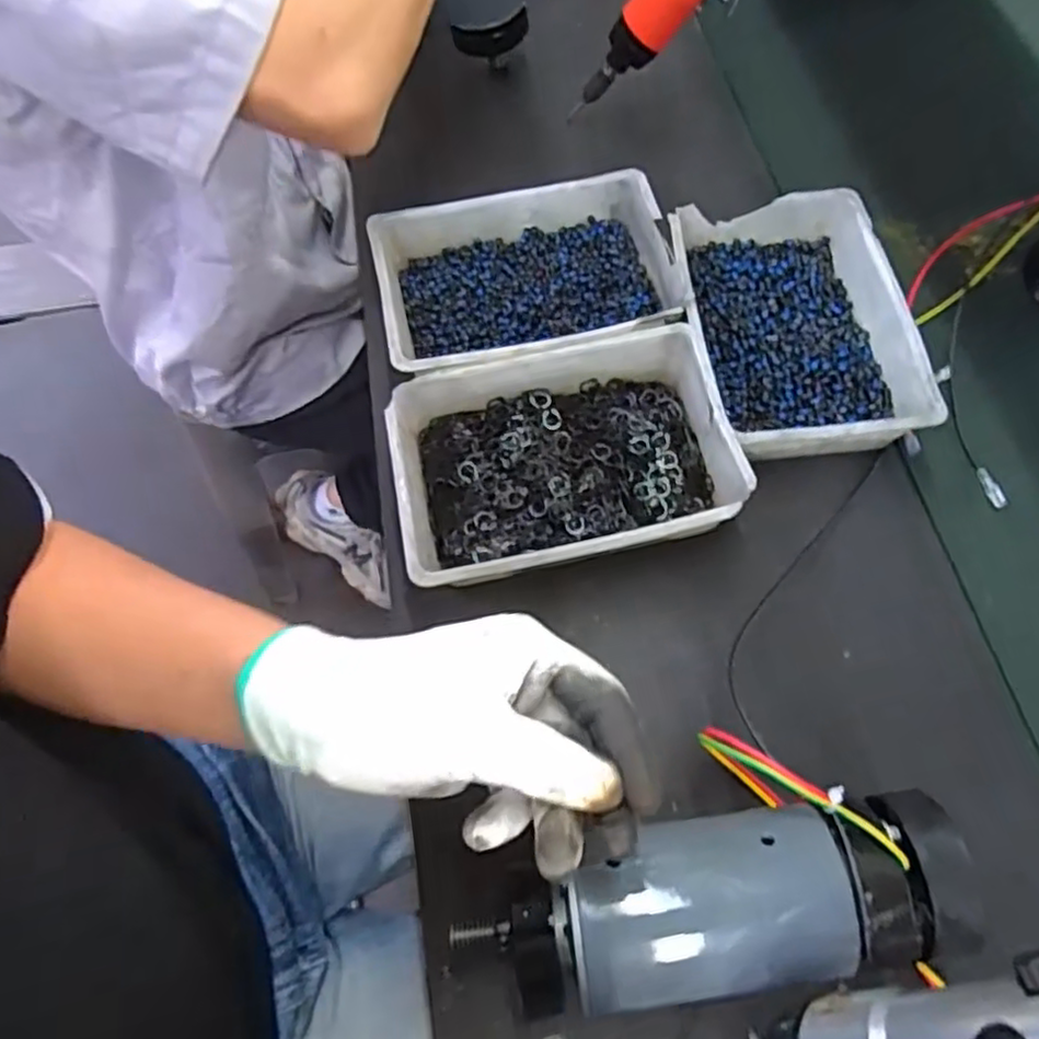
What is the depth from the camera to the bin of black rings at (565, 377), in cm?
45.3
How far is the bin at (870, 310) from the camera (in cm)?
50.1
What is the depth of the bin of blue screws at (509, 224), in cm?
51.8
